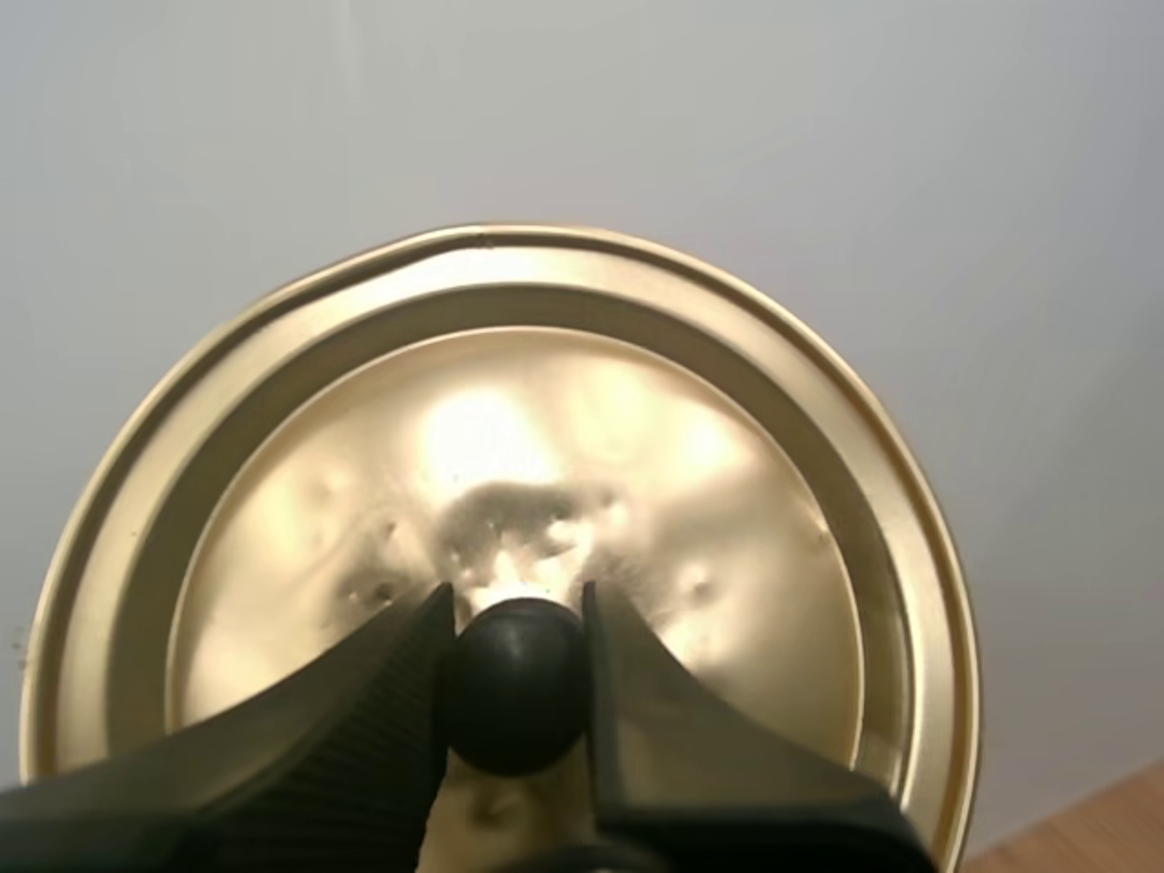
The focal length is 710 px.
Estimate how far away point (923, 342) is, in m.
0.413
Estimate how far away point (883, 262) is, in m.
0.389
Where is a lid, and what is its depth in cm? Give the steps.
Position in the image: (502, 413)
Edges: (91, 482), (957, 568)
Size in the image = sqrt((957 - 91)**2 + (568 - 482)**2) = 870 px
Real size ~ 16.3 cm
Distance from the camera = focal length * real size / size in the image = 710 * 16.3 / 870 = 13.3 cm
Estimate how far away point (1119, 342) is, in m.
0.442
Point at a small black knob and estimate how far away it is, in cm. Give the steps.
Position in the image: (515, 673)
Edges: (513, 601), (513, 775)
Size in the image = 775 - 601 = 174 px
Real size ~ 2.8 cm
Distance from the camera = focal length * real size / size in the image = 710 * 2.8 / 174 = 11.4 cm
